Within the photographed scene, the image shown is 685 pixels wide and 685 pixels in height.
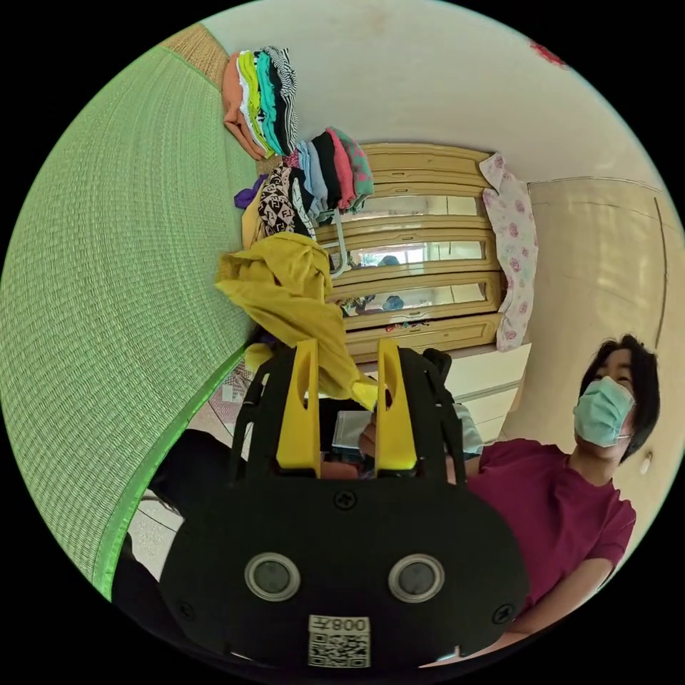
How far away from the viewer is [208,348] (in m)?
0.321

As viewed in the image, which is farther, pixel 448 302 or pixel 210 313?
pixel 448 302

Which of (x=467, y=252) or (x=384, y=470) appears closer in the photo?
(x=384, y=470)

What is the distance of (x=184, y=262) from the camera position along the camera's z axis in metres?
0.272

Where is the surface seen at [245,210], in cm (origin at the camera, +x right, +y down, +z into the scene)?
(-28.4, -39.3, 44.8)

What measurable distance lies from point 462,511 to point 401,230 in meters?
1.783

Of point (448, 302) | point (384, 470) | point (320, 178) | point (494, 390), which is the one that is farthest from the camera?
point (494, 390)

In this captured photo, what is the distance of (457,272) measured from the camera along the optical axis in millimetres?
1542

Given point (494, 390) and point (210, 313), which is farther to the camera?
point (494, 390)

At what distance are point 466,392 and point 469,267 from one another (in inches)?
57.29

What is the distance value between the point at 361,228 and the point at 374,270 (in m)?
0.372

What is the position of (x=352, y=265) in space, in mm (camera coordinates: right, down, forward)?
(67, -722, 1646)

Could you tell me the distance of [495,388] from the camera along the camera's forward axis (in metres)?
2.090

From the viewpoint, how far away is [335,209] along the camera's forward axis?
1.137m

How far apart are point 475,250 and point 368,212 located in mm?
987

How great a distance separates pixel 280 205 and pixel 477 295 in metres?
1.807

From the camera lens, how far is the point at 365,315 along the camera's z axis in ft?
5.984

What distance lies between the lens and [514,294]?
1321mm

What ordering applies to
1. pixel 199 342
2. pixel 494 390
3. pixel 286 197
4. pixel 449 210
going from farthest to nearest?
pixel 494 390 > pixel 449 210 > pixel 286 197 > pixel 199 342

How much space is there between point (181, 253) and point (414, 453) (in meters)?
0.427

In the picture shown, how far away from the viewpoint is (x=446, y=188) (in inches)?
45.44

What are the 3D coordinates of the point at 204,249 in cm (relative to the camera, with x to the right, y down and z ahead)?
(-28.3, -20.0, 31.6)

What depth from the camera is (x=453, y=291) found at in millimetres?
1626
